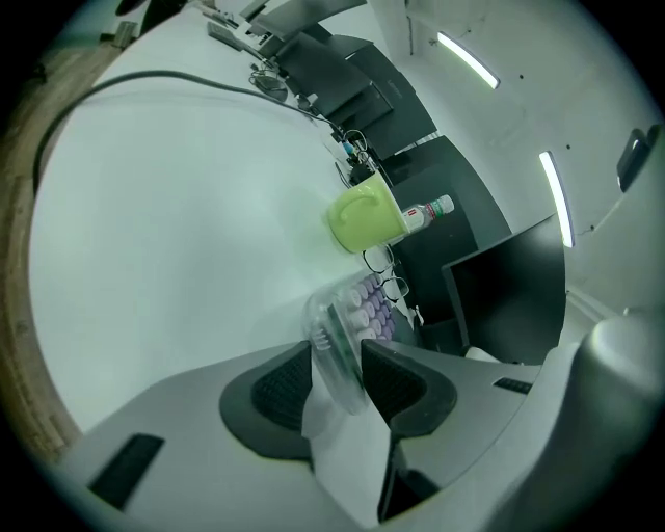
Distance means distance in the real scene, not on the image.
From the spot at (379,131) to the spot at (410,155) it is 19 cm.
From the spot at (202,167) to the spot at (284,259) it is 9 cm.
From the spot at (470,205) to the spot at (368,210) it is 60 cm.
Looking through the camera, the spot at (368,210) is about 17 cm away.
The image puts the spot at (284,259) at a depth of 12 cm.
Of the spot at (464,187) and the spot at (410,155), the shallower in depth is the spot at (464,187).
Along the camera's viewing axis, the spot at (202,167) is 8 cm out.
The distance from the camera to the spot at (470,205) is 48 cm.
